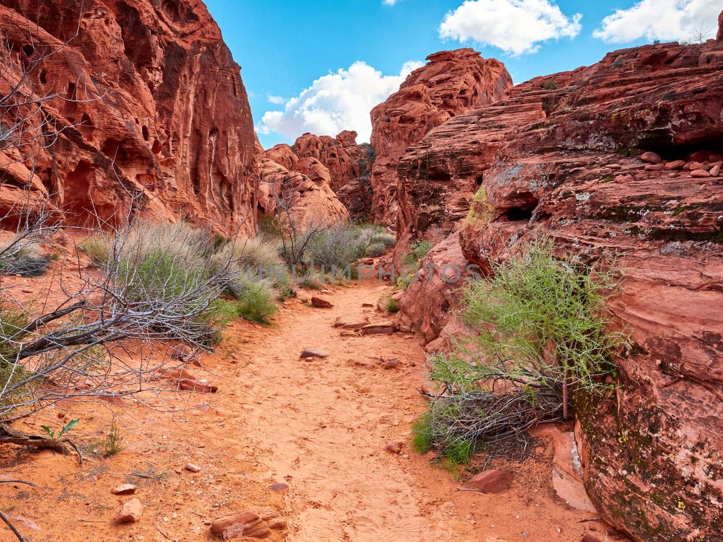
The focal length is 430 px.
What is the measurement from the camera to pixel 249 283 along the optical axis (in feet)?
27.9

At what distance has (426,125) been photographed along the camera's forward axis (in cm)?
2576

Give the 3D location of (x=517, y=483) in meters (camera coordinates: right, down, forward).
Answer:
(1.02, 1.39, 2.79)

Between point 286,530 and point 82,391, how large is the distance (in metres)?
1.44

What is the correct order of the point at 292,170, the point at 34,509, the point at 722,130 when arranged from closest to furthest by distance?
the point at 34,509 < the point at 722,130 < the point at 292,170

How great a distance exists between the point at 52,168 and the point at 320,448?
8525mm

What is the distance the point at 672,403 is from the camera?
2238mm

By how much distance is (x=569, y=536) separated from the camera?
231 centimetres

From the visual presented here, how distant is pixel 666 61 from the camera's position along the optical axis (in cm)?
1274

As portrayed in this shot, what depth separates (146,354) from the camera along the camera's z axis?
5056mm

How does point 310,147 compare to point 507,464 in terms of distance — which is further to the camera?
point 310,147

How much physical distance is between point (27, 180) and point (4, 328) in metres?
6.42

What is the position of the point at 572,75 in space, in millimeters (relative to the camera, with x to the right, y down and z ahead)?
(9754, -9031, 19666)

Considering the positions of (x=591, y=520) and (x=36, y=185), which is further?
(x=36, y=185)

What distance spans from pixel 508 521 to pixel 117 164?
10.7 m

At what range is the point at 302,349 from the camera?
672 cm

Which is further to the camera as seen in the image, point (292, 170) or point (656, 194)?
point (292, 170)

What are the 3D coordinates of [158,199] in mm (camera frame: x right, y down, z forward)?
(-5282, -1867, 11104)

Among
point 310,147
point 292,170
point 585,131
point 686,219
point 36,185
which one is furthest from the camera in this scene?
point 310,147

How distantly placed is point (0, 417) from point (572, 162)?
16.5 feet

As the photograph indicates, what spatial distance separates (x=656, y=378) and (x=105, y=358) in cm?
447

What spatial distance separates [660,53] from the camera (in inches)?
513

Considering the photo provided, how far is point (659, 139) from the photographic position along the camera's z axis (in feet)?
12.3
